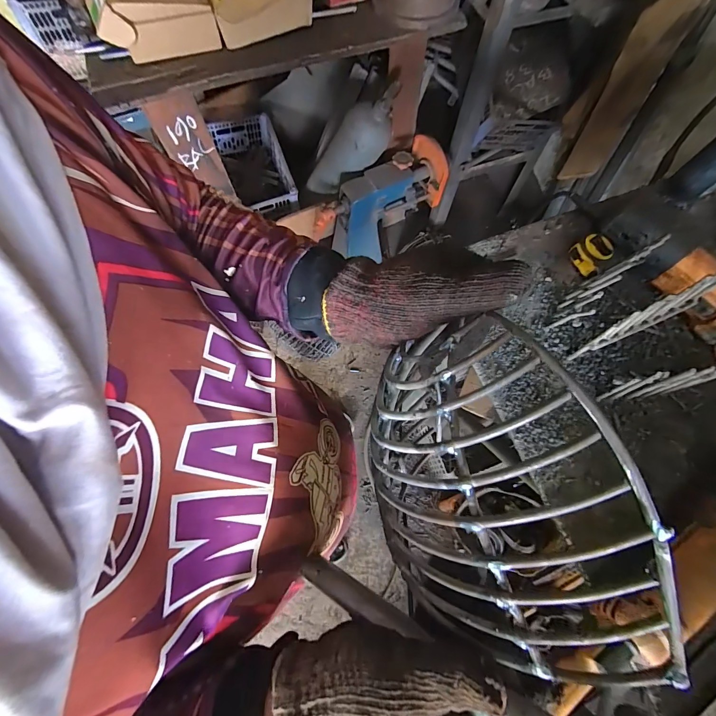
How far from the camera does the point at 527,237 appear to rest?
1.710ft

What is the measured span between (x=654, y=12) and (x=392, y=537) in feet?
3.735

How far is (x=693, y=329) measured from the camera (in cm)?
47.1

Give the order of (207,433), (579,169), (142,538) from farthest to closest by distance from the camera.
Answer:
(579,169) > (207,433) > (142,538)

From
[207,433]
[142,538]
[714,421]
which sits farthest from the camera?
[714,421]

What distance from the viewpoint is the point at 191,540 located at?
217 mm

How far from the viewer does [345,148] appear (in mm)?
1123

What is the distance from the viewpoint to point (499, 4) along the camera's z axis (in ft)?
2.728

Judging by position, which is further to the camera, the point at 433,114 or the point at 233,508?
the point at 433,114

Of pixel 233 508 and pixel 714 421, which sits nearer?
pixel 233 508

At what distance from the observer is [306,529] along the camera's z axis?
289mm

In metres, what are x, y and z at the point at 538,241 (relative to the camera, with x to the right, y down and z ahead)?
(0.262, -0.169, 0.517)

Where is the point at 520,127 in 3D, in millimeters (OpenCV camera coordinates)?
(516, -733, 1134)

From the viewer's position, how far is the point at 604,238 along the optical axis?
493 millimetres

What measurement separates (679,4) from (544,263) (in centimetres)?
71.2

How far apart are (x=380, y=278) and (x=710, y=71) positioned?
47.50 inches

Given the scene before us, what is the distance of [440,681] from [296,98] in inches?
71.34

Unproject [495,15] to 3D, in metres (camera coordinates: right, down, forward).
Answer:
(0.331, -0.825, 0.859)

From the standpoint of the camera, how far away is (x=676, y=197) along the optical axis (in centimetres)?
54.2

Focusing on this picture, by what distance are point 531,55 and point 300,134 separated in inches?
36.54

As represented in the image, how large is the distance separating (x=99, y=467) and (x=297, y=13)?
1088mm

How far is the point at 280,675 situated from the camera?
0.723ft

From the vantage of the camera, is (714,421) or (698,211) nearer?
(714,421)
